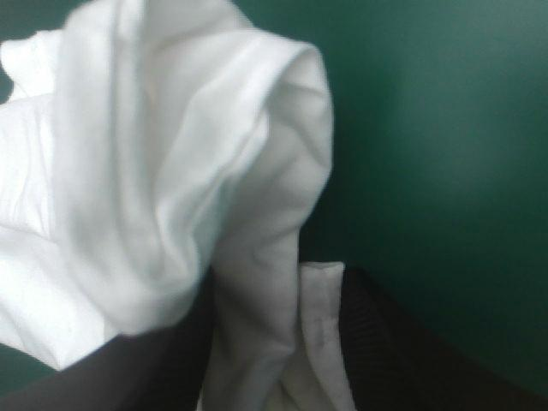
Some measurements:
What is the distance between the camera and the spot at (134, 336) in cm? 8 cm.
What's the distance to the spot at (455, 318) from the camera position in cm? 11 cm.
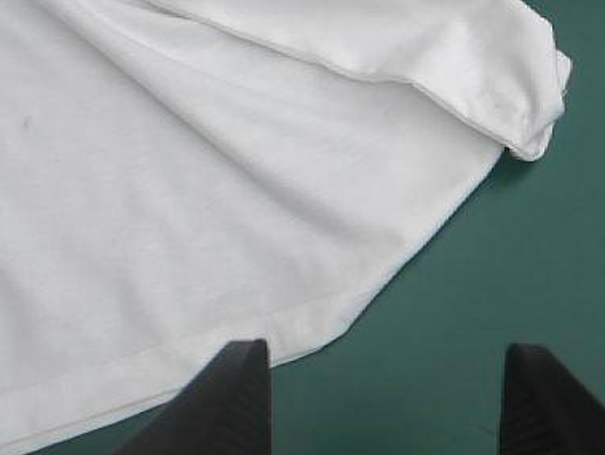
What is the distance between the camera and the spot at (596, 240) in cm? 36 cm.
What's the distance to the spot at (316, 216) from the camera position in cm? 36 cm.
